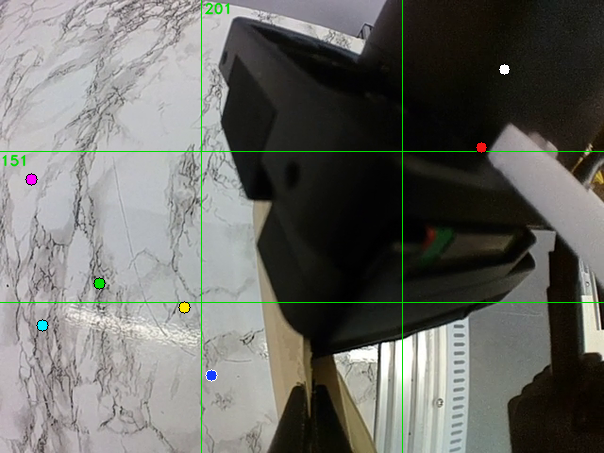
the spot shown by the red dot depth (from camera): 45 millimeters
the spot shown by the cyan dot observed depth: 208 millimeters
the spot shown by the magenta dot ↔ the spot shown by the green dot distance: 144 millimeters
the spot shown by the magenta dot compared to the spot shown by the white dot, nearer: The spot shown by the white dot
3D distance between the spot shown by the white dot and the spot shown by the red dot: 13 millimeters
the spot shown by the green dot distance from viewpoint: 240 millimeters
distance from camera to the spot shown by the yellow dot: 258 millimeters
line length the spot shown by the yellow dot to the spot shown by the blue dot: 63 millimeters
